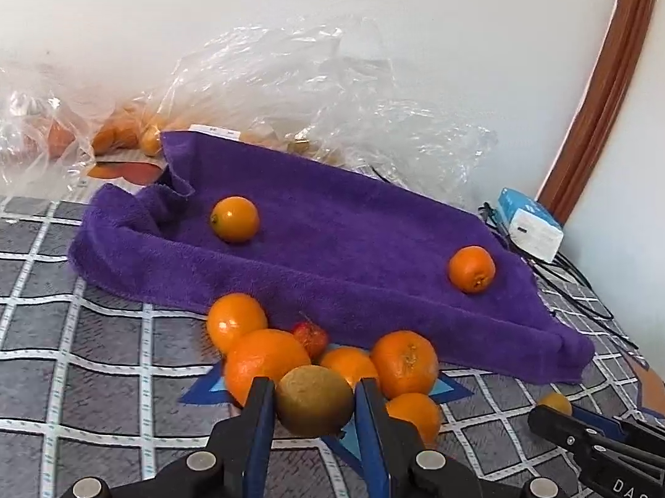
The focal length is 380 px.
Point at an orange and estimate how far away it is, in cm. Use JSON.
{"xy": [266, 352], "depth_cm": 16.2}
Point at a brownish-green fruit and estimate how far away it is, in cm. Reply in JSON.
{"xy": [314, 399], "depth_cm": 11.2}
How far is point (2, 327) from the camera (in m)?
0.15
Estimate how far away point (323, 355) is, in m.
0.20
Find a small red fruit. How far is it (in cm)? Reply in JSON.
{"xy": [318, 336], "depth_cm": 20.1}
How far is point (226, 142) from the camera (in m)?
0.34
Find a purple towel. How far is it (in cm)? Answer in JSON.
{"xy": [352, 252], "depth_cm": 31.1}
